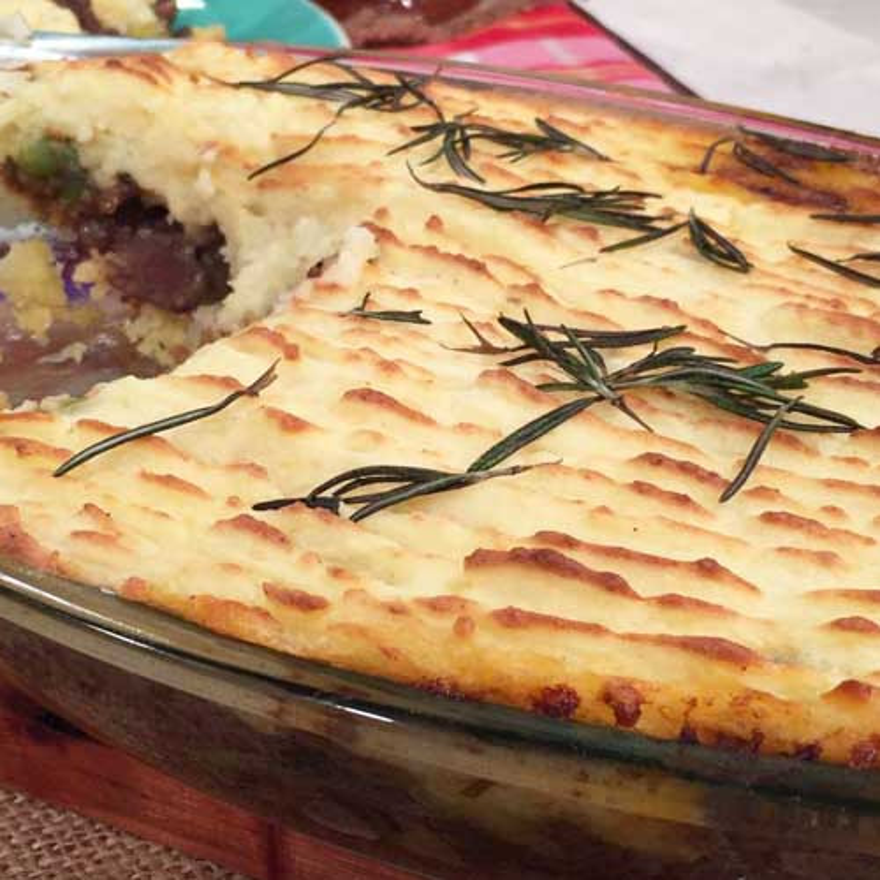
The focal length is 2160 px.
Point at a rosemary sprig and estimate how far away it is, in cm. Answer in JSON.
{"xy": [664, 374], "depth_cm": 30.9}
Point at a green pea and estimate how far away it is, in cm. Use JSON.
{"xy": [48, 157], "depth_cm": 40.3}
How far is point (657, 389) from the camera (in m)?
0.314
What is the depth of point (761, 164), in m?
0.394
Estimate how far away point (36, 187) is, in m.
0.411
